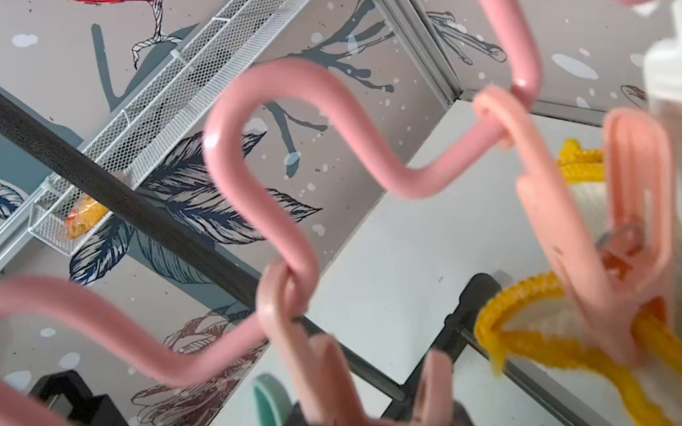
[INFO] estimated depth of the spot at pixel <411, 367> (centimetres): 55
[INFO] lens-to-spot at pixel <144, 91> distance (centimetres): 59
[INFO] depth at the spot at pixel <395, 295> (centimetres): 63
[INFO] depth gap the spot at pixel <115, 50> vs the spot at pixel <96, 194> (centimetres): 30
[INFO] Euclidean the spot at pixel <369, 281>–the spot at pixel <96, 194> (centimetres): 44
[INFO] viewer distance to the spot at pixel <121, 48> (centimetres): 58
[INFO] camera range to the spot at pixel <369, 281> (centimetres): 67
